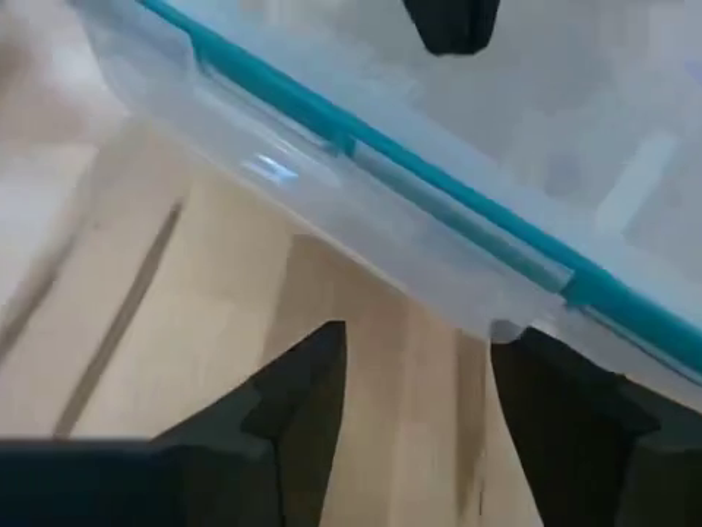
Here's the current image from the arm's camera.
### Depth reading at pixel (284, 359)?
0.082m

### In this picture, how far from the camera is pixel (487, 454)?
0.132m

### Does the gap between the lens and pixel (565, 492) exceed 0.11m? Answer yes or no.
No

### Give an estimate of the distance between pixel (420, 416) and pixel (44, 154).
0.180m

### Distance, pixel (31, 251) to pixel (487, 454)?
0.167m

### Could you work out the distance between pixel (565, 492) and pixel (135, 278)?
0.146m

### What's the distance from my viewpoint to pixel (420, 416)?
0.139m

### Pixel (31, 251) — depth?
0.174m

